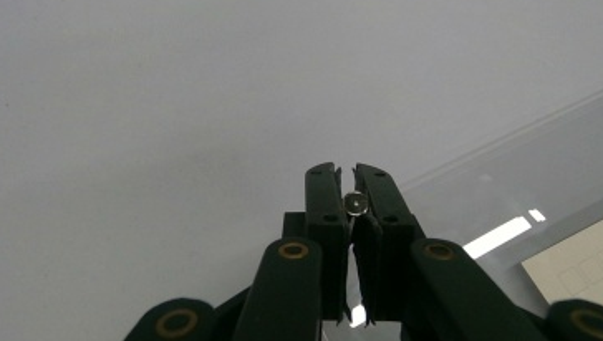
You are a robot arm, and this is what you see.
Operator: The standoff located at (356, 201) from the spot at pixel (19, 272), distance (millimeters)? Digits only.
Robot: 125
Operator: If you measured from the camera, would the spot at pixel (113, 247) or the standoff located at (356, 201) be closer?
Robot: standoff located at (356, 201)
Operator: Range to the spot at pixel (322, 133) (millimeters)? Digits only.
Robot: 158
